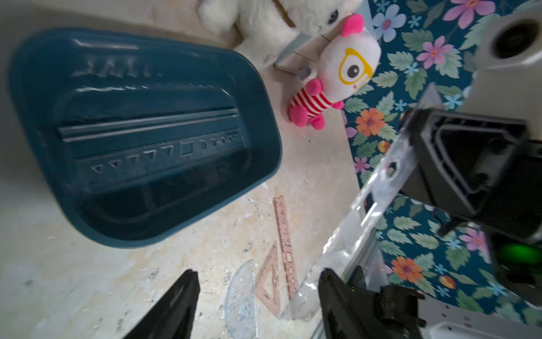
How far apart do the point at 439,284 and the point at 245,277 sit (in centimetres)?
76.9

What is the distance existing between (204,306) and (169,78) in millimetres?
239

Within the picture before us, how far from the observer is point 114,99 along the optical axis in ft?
0.656

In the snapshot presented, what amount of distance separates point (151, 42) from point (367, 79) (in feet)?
1.174

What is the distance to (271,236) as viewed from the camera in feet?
1.126

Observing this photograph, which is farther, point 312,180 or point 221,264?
point 312,180

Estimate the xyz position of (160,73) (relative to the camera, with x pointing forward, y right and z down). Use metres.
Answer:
(0.220, -0.118, -0.105)

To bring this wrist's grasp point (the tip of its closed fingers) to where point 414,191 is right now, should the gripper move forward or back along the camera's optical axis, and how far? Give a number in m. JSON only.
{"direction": "forward", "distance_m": 0.030}

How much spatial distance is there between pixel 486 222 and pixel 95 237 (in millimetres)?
252

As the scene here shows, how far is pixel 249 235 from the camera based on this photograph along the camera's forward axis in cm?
30.8

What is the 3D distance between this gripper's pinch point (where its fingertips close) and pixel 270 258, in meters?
0.255

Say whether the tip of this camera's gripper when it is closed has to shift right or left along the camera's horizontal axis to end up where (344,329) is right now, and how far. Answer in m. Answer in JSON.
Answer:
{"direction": "right", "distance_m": 0.031}

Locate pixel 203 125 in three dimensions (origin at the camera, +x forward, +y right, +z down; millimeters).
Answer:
(271, -84, -61)

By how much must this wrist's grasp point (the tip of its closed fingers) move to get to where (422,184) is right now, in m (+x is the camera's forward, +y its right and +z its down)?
(0.023, 0.100, -0.042)

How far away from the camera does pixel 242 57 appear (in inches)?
9.80

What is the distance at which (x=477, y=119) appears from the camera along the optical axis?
98 mm

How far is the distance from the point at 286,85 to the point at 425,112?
1.230 feet

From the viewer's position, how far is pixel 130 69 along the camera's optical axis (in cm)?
19.4

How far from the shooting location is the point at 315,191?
471mm

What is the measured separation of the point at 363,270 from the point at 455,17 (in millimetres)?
690

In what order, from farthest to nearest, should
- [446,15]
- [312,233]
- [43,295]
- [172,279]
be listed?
1. [446,15]
2. [312,233]
3. [172,279]
4. [43,295]

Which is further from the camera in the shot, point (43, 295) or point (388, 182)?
point (43, 295)

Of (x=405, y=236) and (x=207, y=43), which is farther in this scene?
(x=405, y=236)

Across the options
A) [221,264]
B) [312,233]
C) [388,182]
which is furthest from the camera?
[312,233]

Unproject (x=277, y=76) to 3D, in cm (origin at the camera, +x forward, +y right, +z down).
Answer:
(41.5, 3.3, -19.3)

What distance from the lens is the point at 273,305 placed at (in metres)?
0.322

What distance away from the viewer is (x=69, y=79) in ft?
0.549
